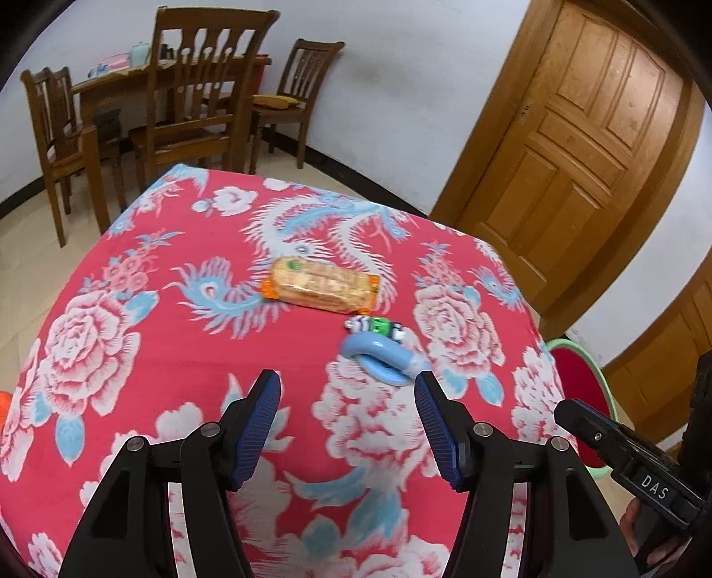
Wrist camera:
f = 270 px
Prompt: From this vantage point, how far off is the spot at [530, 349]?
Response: 29.1 cm.

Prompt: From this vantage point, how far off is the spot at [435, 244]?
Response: 37.7 cm.

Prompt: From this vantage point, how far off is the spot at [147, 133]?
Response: 57.6 cm.

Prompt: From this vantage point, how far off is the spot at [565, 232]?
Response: 111.0 cm.

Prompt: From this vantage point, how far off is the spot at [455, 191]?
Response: 123.4 cm.

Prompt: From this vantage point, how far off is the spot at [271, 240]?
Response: 27.9 cm.

